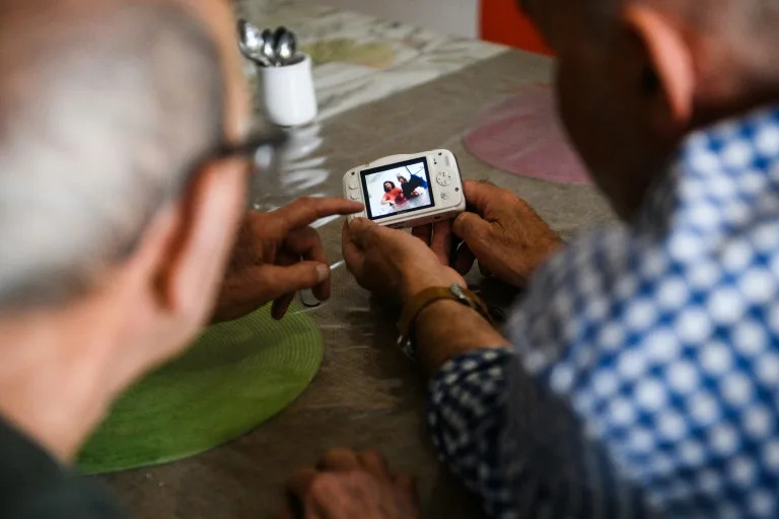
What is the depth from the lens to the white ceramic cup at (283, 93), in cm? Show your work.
Edges: (296, 53), (306, 124)
Actual size parallel to the image plane ≈ 10.6 cm
Size in the image = √((306 - 296)² + (124 - 53)²) = 72 px
Focal length ≈ 790 px
Distance = focal length × actual size / size in the image = 790 × 10.6 / 72 = 116.3 cm
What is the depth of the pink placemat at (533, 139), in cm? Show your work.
Edges: (464, 137), (588, 181)
Actual size parallel to the image plane ≈ 18.4 cm
Size in the image = √((588 - 464)² + (181 - 137)²) = 132 px
Distance = focal length × actual size / size in the image = 790 × 18.4 / 132 = 110.1 cm
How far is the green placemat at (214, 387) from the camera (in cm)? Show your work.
Edges: (79, 471), (316, 324)
Actual size parallel to the image plane ≈ 23.5 cm
Size in the image = √((316 - 79)² + (471 - 324)²) = 279 px
Distance = focal length × actual size / size in the image = 790 × 23.5 / 279 = 66.5 cm
